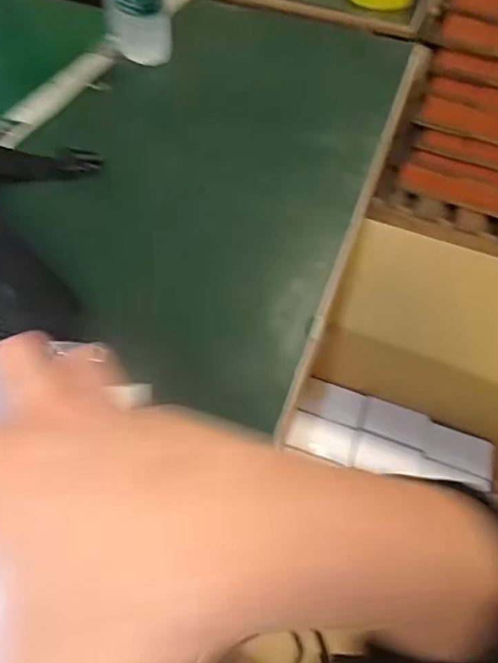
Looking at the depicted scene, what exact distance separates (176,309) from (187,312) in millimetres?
14

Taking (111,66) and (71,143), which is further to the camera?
(111,66)

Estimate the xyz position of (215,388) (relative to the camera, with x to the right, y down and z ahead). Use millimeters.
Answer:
(-40, 68, 626)

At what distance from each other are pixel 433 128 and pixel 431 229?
0.284 m

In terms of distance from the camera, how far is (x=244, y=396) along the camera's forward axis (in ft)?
2.044

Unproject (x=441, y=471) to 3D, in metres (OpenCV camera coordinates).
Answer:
(0.270, 0.197, 0.732)

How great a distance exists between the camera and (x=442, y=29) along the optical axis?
125.1 centimetres

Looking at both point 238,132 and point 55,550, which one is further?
point 238,132

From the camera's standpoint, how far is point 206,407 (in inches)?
24.49

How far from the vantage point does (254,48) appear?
2.396 ft

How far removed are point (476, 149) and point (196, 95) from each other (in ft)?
3.548

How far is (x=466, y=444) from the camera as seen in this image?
0.756 metres

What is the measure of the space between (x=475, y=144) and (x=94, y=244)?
128.0cm

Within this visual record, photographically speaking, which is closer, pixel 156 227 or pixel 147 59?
pixel 156 227

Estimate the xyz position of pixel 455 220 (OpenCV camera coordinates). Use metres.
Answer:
(0.593, -0.319, 1.467)

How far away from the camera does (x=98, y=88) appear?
0.664 m

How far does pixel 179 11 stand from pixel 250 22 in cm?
11.0

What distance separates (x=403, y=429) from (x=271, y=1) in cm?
74.1

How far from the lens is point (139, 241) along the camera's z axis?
625mm

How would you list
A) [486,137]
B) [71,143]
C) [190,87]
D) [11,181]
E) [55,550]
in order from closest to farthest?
[55,550], [11,181], [71,143], [190,87], [486,137]

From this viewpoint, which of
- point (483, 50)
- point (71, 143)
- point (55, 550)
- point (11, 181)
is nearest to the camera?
point (55, 550)

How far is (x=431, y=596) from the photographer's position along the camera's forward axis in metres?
0.171

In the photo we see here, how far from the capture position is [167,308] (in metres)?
0.634
